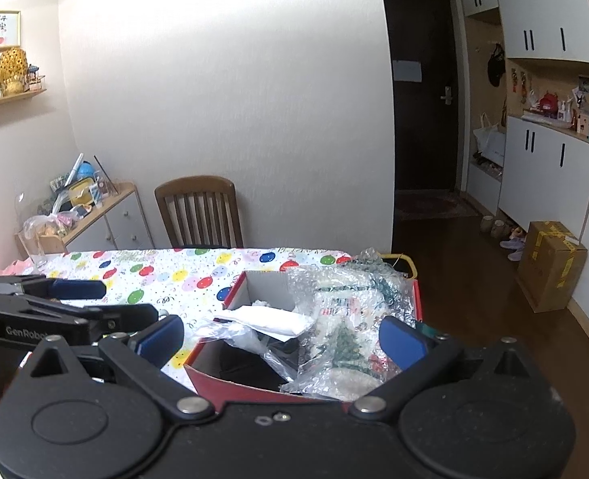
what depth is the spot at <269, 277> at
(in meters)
About 0.483 m.

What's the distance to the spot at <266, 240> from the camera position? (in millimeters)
About 1522 mm.

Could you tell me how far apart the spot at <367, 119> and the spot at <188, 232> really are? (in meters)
About 1.035 m.

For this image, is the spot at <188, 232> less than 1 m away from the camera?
No.

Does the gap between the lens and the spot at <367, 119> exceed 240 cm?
No.

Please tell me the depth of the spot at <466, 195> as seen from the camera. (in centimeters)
About 269.1 cm.

